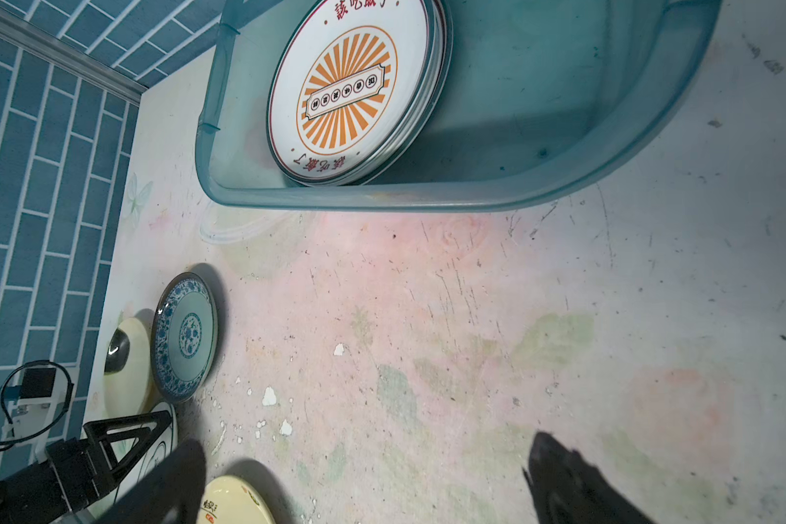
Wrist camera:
Vertical direction only, in the image: which way is the teal floral plate at (184, 326) from the plastic bin at (583, 35), up or down?
Answer: down
Horizontally speaking, does the teal floral plate at (184, 326) need to move left or right to be in the middle of the image?
Answer: right
The plastic bin at (583, 35) is the goal; which way does the teal floral plate at (184, 326) move relative to the camera: farther or closer?
Answer: closer
Which horizontal direction in the frame should the gripper slide to line up with the plastic bin at (583, 35)?
Answer: right
